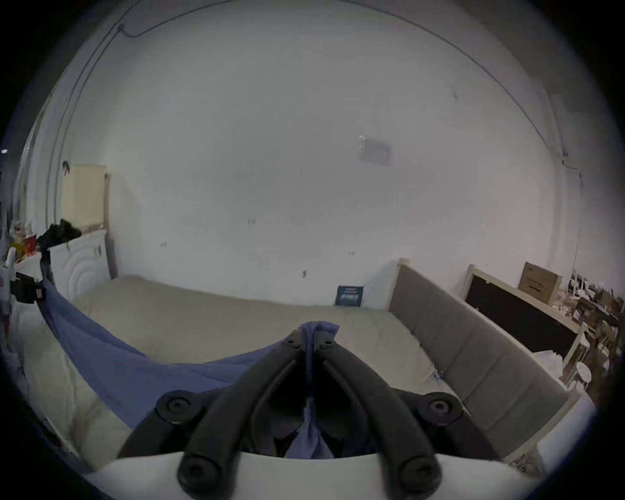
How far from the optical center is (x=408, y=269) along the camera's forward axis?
1.010 meters

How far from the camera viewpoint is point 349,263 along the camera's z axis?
112.7cm

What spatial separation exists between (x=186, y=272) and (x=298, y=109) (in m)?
1.245

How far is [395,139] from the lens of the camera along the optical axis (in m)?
0.956

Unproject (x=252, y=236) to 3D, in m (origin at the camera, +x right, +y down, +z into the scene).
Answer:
(-0.352, -0.080, 1.039)

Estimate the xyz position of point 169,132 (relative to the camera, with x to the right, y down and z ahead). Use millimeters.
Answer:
(-951, -781, 820)

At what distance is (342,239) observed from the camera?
1088 mm

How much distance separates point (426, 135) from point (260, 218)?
1.232 meters

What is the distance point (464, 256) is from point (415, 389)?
1217 millimetres

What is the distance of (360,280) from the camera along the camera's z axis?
45.64 inches

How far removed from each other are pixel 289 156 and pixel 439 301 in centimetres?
106.4

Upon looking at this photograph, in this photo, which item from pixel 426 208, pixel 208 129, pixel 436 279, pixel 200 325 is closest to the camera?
pixel 200 325

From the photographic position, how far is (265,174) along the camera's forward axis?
37.93 inches

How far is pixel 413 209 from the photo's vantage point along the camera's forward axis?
107.3 cm

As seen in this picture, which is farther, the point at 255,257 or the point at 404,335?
the point at 255,257

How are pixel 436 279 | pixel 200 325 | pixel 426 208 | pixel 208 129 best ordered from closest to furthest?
1. pixel 200 325
2. pixel 208 129
3. pixel 426 208
4. pixel 436 279

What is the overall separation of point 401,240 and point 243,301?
1.063 m

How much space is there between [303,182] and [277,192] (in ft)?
0.512

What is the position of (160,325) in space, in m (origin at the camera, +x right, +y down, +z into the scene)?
(-0.717, 0.355, 0.629)

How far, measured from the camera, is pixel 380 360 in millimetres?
657

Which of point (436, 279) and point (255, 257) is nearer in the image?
point (255, 257)

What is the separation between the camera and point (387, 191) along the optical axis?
1.039 metres

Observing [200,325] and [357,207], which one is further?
[357,207]
